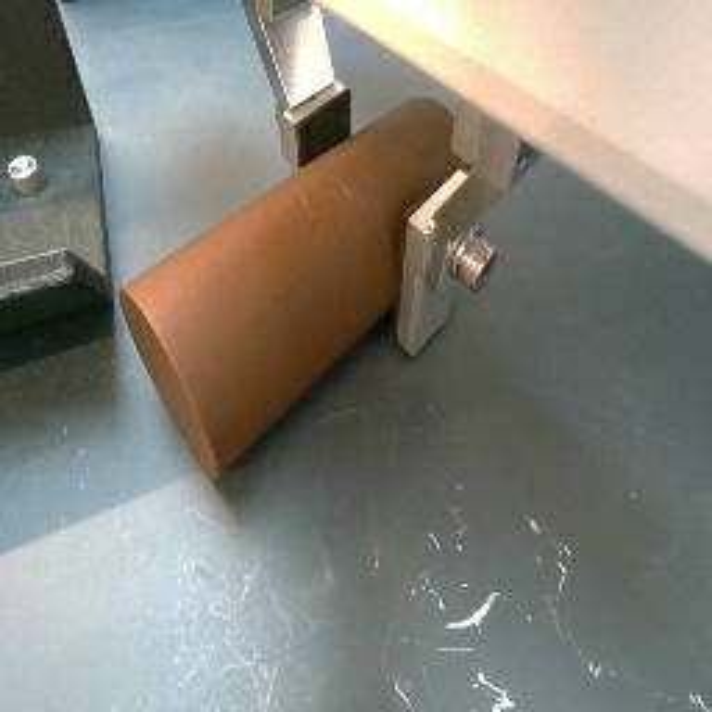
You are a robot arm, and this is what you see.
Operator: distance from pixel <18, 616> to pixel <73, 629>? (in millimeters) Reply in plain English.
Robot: In the real scene, pixel <18, 616> and pixel <73, 629> are separated by 13 millimeters, point to point.
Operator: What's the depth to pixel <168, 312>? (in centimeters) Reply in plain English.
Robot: The camera is separated from pixel <168, 312> by 9.2 centimeters.
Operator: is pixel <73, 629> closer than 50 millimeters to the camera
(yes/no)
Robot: No
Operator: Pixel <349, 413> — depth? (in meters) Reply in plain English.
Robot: The estimated depth of pixel <349, 413> from the camera is 0.128 meters.
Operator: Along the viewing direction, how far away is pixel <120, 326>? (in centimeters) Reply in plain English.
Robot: From the viewpoint of this photo, pixel <120, 326> is 13.7 centimeters away.
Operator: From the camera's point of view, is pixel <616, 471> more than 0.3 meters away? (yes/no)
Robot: No
